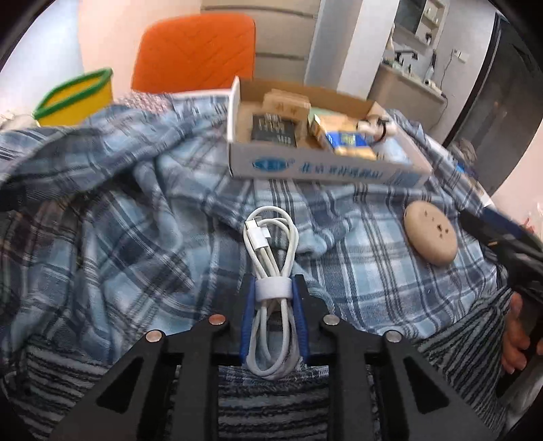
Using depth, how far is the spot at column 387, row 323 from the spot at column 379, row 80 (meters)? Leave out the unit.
1.484
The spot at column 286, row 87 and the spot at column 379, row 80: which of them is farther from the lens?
spot at column 379, row 80
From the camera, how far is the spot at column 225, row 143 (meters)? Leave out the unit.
0.223
